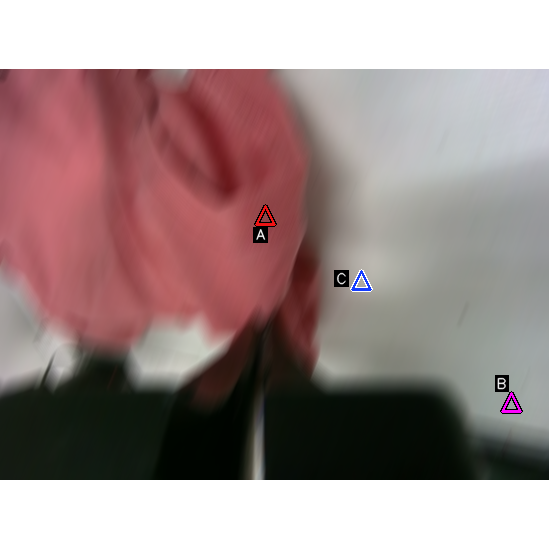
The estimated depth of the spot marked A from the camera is 0.14m.
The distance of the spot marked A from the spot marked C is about 0.08m.
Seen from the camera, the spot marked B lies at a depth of 0.17m.
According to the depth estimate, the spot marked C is 0.19m from the camera.
